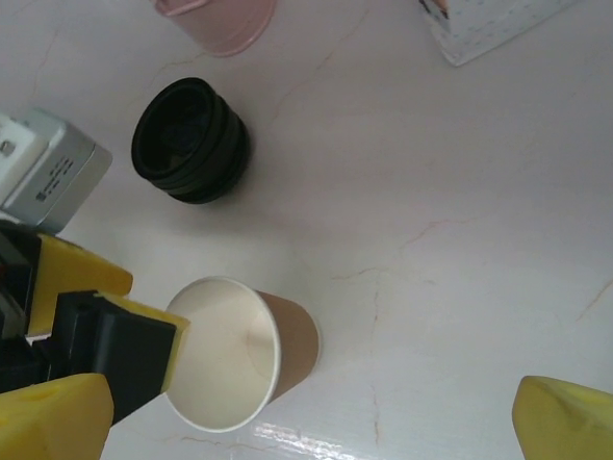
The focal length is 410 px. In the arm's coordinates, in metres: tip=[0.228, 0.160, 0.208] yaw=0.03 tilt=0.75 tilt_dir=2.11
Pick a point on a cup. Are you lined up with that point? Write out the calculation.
Cup: pixel (250, 348)
Spot straight below the gripper: (434, 346)
Error right in the picture: about -0.142 m
Error up in the picture: about -0.005 m
Picture right, in the arm's axes = (cos(yaw), sin(yaw)) = (cos(0.03), sin(0.03)) = (1.000, 0.030)
Picture up, in the arm's axes = (-sin(yaw), cos(yaw)) = (-0.030, 1.000)
Move = error right * picture right + error up * picture up = -0.142 * (1.000, 0.030) + (-0.005) * (-0.030, 1.000) = (-0.142, -0.009) m
Goal = tip + move = (0.228, 0.160) + (-0.142, -0.009) = (0.086, 0.151) m
Length of the move = sqrt((-0.142)^2 + (-0.009)^2) = 0.142 m
Lined up (within 0.02 m)? 0.142 >= 0.02, so no
